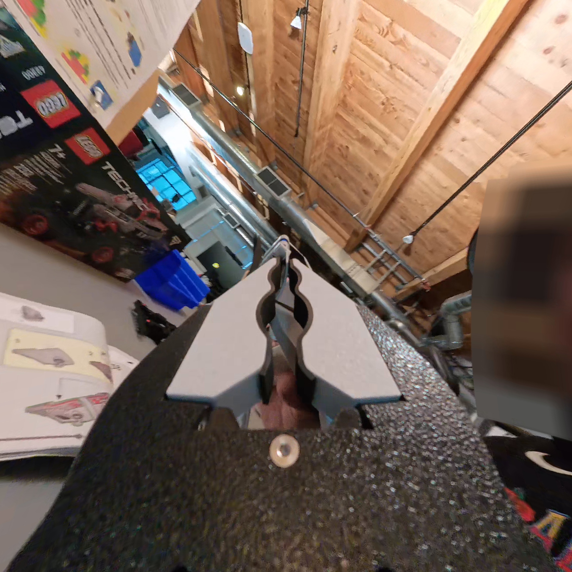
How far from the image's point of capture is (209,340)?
0.081 meters

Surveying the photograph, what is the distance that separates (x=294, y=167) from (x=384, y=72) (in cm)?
225.8

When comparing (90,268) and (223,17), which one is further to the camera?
(223,17)

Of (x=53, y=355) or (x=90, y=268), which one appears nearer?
(x=53, y=355)

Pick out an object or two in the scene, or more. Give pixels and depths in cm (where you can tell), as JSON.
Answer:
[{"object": "dark Lego box", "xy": [77, 192], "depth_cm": 27.5}, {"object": "blue bin", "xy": [173, 281]}, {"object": "booklet", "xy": [46, 371], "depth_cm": 15.0}]

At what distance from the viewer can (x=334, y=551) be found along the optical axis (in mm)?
38

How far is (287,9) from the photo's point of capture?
2.778 m

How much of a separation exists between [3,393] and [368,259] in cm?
481.4

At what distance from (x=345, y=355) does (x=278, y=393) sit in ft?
0.397

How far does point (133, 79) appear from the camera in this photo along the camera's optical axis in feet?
1.296

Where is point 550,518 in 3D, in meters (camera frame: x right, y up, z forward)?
(0.233, -0.205, 0.212)

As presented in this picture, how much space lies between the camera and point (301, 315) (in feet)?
0.340

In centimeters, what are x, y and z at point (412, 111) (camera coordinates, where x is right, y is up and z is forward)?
(128.6, 177.0, 243.5)

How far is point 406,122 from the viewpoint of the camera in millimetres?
2552

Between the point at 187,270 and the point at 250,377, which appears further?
the point at 187,270

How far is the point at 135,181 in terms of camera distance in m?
0.315

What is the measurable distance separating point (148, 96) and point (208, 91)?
5.846 m

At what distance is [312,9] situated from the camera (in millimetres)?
2577
